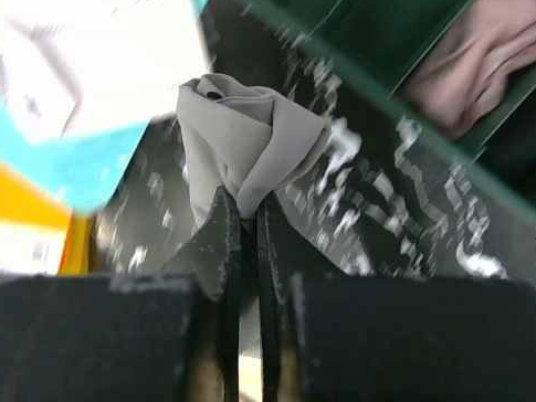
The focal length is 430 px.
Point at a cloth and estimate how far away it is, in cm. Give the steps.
Position in the image: (513, 23)
Edge pixels: (460, 18), (514, 70)
Size in pixels = √((514 − 460)² + (70 − 18)²) = 75 px
Actual size ≈ 4.7 cm
Depth = focal length × actual size ÷ size in pixels = 430 × 4.7 ÷ 75 = 26.9 cm
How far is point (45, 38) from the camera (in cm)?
36.3
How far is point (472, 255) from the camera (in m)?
0.323
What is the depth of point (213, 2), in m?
0.348
